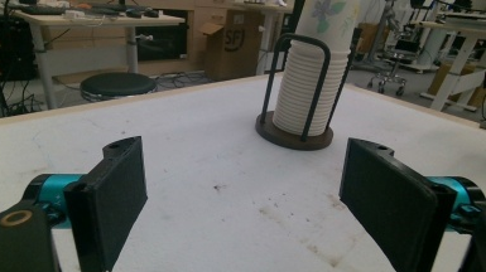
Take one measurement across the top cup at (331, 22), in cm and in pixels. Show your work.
Actual span ≈ 6.0 cm
Edges: (301, 14), (354, 28)
Apparent span = √((354 − 301)² + (28 − 14)²) = 55 px
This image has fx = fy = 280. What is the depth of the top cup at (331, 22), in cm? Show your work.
Distance = focal length × actual span / apparent span = 280 × 6.0 / 55 = 30.5 cm
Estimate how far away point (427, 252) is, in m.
0.07
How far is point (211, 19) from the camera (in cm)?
287.3
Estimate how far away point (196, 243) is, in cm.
20.8
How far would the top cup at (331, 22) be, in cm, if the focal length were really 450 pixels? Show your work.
Distance = focal length × actual span / apparent span = 450 × 6.0 / 55 = 49.1 cm
